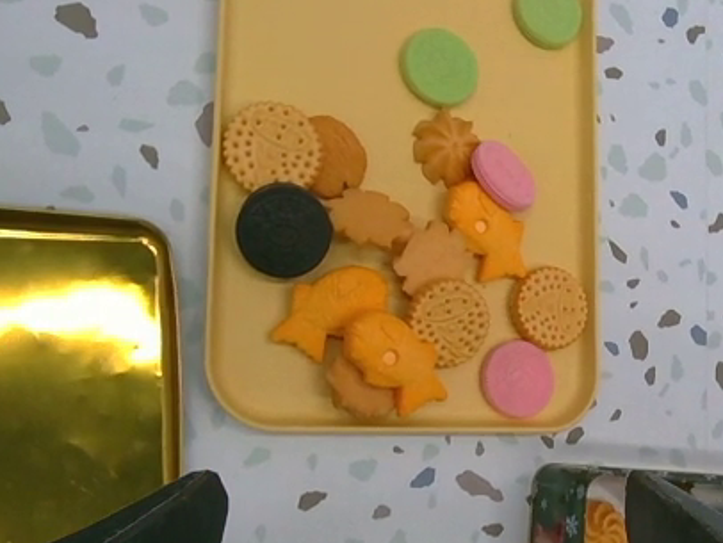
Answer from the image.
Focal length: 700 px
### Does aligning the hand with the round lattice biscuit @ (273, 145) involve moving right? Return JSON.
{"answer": false}

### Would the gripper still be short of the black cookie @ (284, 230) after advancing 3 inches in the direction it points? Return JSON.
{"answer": true}

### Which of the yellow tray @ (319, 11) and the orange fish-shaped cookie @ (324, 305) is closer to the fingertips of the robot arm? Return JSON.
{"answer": "orange fish-shaped cookie"}

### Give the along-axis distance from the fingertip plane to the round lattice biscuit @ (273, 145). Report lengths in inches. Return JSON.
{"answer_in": 9.1}

